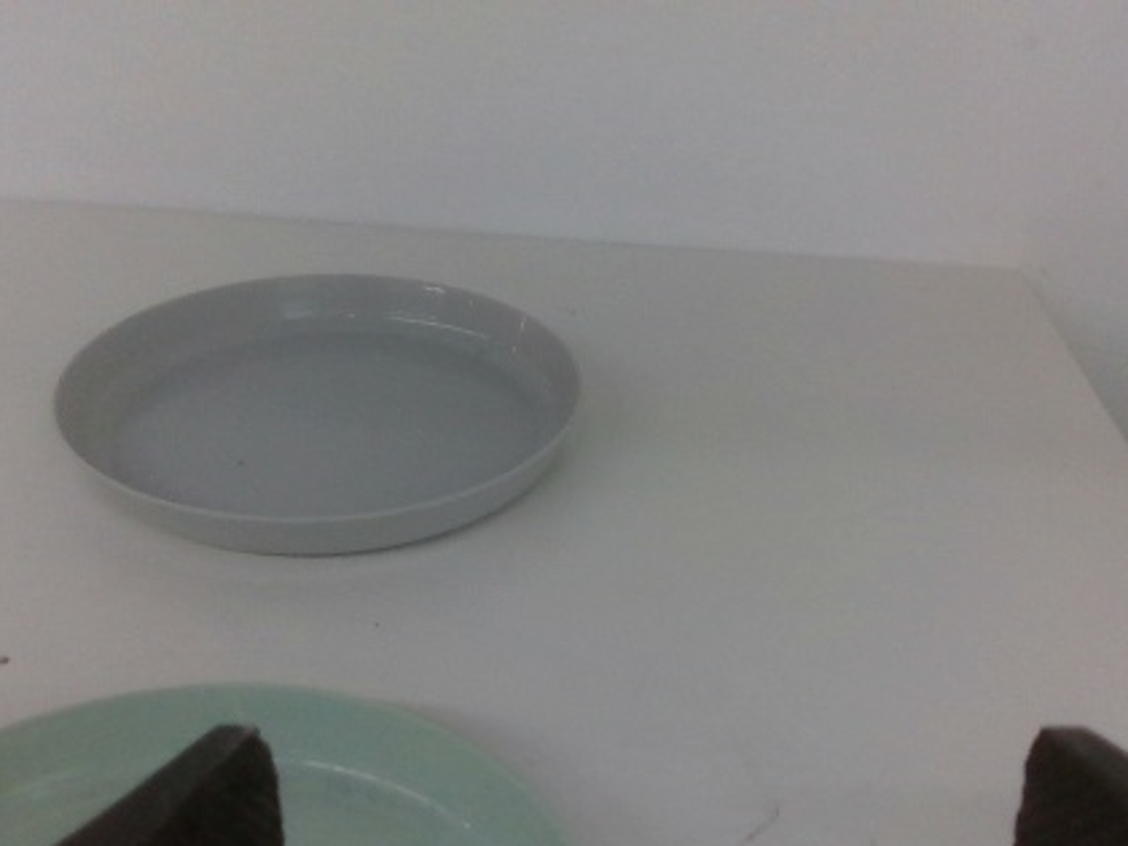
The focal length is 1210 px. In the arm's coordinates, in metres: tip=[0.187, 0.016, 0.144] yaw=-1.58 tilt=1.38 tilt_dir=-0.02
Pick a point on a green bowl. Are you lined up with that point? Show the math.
Green bowl: at (414, 823)
Where the gripper would land if it went straight down: below the picture
Error right in the picture ≈ -0.043 m
Error up in the picture ≈ 0.124 m
Picture right, in the arm's axes = (cos(yaw), sin(yaw)) = (cos(-1.58), sin(-1.58)) = (-0.009, -1.000)
Picture up, in the arm's axes = (-sin(yaw), cos(yaw)) = (1.000, -0.009)
Move = error right × picture right + error up × picture up = -0.043 × (-0.009, -1.000) + 0.124 × (1.000, -0.009) = (0.124, 0.042) m
Target = tip + move = (0.187, 0.016) + (0.124, 0.042) = (0.311, 0.058) m
Length of the move = √(0.124² + 0.042²) = 0.131 m
Lined up (within 0.02 m)? 0.131 ≥ 0.02, so no
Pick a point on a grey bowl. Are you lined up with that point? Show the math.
Grey bowl: at (315, 406)
Where the gripper would land if it went straight down: below the picture
Error right in the picture ≈ -0.106 m
Error up in the picture ≈ 0.327 m
Picture right, in the arm's axes = (cos(yaw), sin(yaw)) = (cos(-1.58), sin(-1.58)) = (-0.009, -1.000)
Picture up, in the arm's axes = (-sin(yaw), cos(yaw)) = (1.000, -0.009)
Move = error right × picture right + error up × picture up = -0.106 × (-0.009, -1.000) + 0.327 × (1.000, -0.009) = (0.328, 0.103) m
Target = tip + move = (0.187, 0.016) + (0.328, 0.103) = (0.515, 0.119) m
Length of the move = √(0.328² + 0.103²) = 0.344 m
Lined up (within 0.02 m)? 0.344 ≥ 0.02, so no
